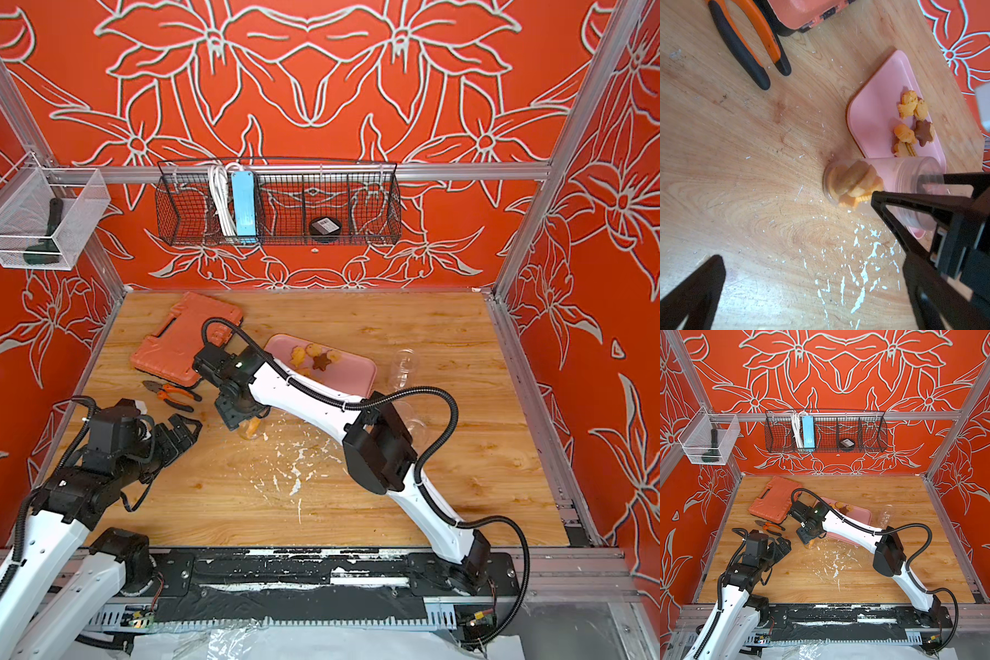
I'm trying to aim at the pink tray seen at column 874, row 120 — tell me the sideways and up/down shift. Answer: Right: 10.7 cm and up: 0.1 cm
